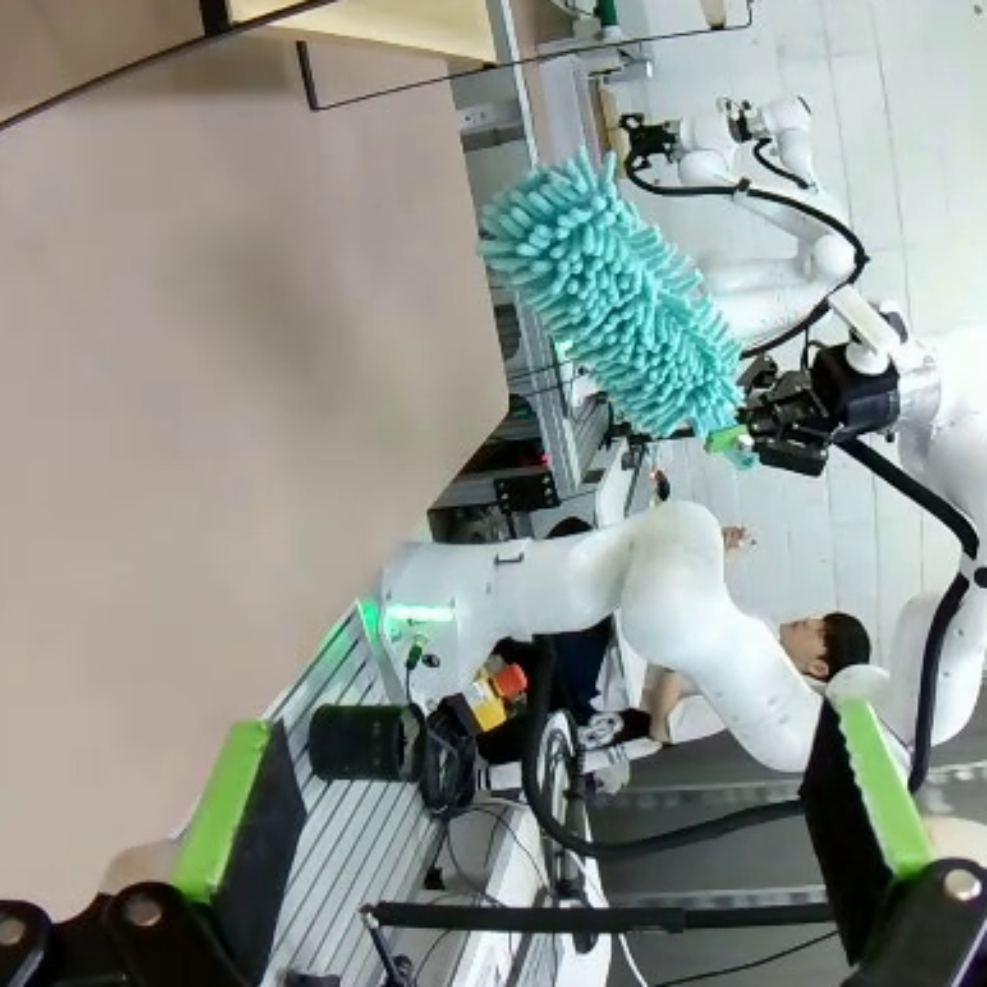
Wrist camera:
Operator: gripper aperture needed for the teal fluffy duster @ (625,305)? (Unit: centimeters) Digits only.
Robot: 10.7
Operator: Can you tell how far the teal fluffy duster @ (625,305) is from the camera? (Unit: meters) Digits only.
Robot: 0.609
